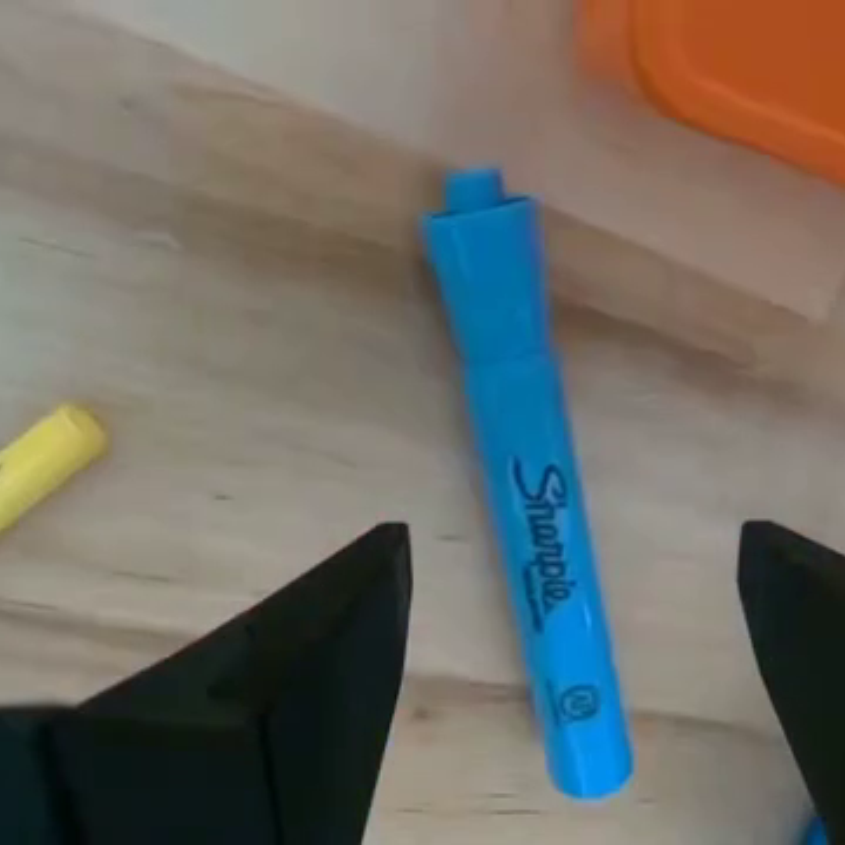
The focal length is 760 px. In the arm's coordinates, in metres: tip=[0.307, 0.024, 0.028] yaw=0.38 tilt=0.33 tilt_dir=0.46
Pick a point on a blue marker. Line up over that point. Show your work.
Blue marker: pixel (533, 604)
Spot straight below the gripper: (532, 506)
Offset right in the image ≈ 0.001 m
Offset up in the image ≈ -0.020 m
Image right, in the arm's axes = (cos(yaw), sin(yaw)) = (cos(0.38), sin(0.38)) = (0.929, 0.371)
Image up, in the arm's axes = (-sin(yaw), cos(yaw)) = (-0.371, 0.929)
Move = offset right · image right + offset up · image up = 0.001 · (0.929, 0.371) + (-0.020) · (-0.371, 0.929) = (0.008, -0.018) m
New position = tip + move = (0.307, 0.024) + (0.008, -0.018) = (0.315, 0.006) m
Distance to move = √(0.008² + (-0.018)²) = 0.01970 m
Lined up before the move (within 0.02 m)? 0.01970 < 0.02, so yes
